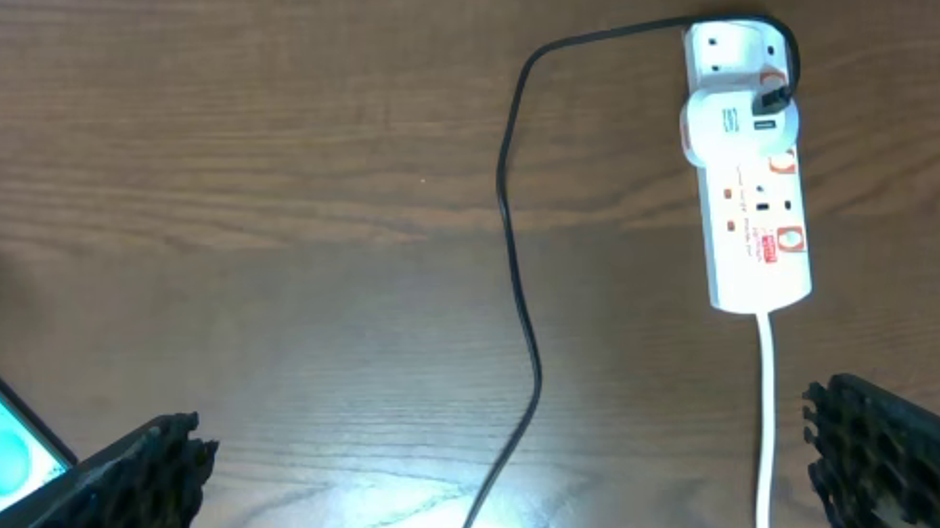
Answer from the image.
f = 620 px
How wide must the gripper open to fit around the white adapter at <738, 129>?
~6.8 centimetres
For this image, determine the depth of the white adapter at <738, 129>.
~39.6 centimetres
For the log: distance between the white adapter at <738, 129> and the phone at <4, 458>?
~58.8 centimetres
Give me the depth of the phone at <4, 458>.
~47.3 centimetres
